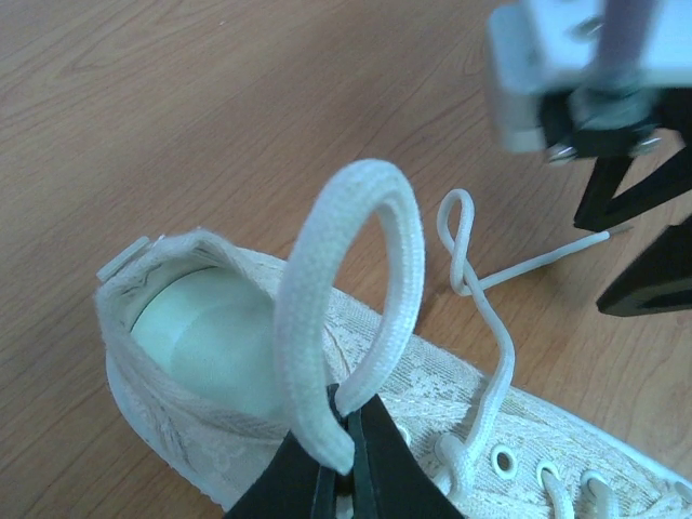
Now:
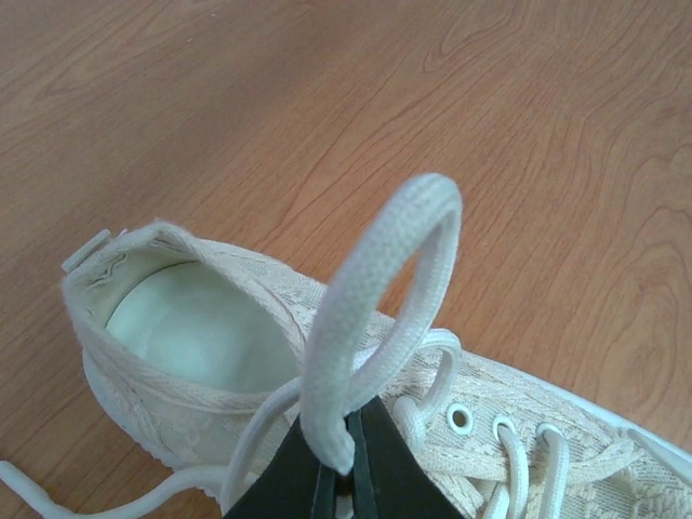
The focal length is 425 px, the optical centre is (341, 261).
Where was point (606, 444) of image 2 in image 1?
[654, 499]
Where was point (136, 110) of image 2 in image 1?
[164, 94]
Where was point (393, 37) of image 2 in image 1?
[432, 35]
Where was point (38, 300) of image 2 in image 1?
[56, 288]
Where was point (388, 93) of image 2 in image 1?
[426, 95]
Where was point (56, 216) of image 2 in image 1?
[78, 201]
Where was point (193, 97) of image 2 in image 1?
[223, 84]
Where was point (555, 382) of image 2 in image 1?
[586, 414]
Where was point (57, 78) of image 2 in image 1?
[84, 54]
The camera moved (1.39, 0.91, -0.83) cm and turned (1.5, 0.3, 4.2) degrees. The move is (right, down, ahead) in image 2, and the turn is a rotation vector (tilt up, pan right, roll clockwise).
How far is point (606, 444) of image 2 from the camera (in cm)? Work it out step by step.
In image 1: (654, 499)
Lens distortion: small
With the camera's turn undone = (654, 499) rotated by (-1.5, -0.3, -4.2) degrees = (672, 489)
Disparity in x = 672 - 606 = 66 px
Pixels from centre = 672 - 341 = 331 px
Depth = (focal length * move right - pixels from centre * move ahead) / disparity = (425 * 1.39 - 331 * (-0.83)) / 66 = (590.75 - (-274.73)) / 66 = 865.48 / 66 = 13.1 cm
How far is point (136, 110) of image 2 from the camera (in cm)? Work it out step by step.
In image 1: (164, 94)
Lens distortion: small
With the camera's turn undone = (164, 94) rotated by (-1.5, -0.3, -4.2) degrees = (152, 120)
Disparity in x = 152 - 136 = 16 px
Pixels from centre = 152 - 341 = -189 px
Depth = (focal length * move right - pixels from centre * move ahead) / disparity = (425 * 1.39 - (-189) * (-0.83)) / 16 = (590.75 - 156.87) / 16 = 433.88 / 16 = 27.1 cm
